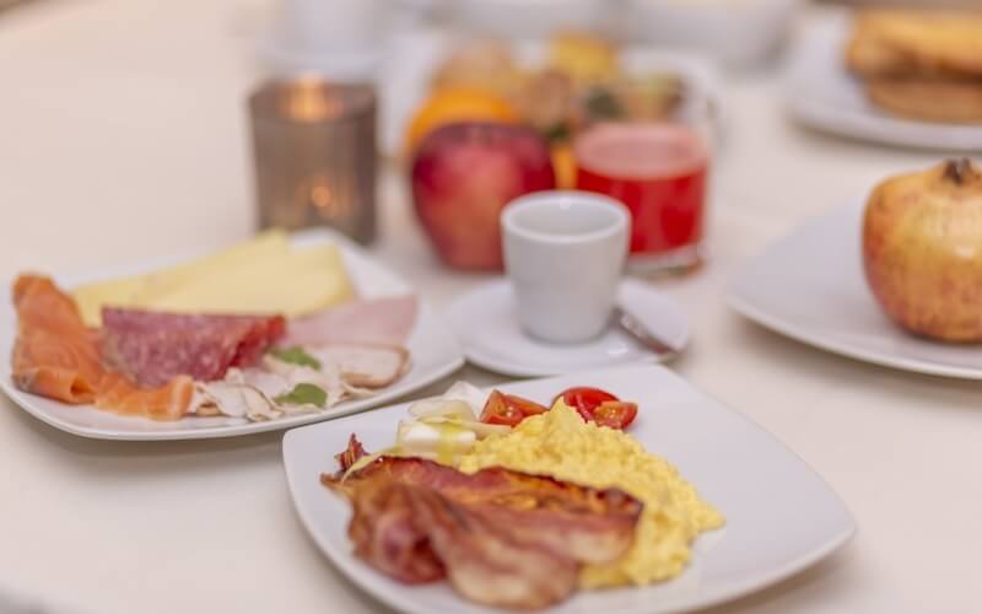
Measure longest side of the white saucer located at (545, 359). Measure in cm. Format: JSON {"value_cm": 12}
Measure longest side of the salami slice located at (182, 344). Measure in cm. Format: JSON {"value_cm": 9}
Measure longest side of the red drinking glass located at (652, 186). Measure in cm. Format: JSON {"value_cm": 9}
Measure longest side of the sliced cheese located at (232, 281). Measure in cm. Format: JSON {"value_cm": 14}
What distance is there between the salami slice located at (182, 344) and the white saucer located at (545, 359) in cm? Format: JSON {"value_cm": 18}
